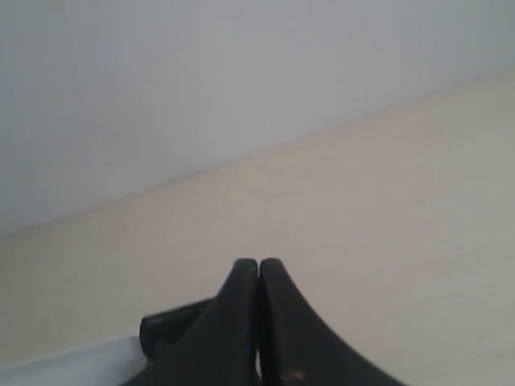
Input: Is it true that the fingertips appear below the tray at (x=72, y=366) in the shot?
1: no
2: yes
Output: 1
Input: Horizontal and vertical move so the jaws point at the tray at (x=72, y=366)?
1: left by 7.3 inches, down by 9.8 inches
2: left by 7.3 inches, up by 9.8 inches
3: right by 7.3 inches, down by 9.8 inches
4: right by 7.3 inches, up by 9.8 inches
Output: 1
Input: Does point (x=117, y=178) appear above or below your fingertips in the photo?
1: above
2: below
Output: 1
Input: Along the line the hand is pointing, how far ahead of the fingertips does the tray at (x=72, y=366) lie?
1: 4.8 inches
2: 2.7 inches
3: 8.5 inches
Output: 3
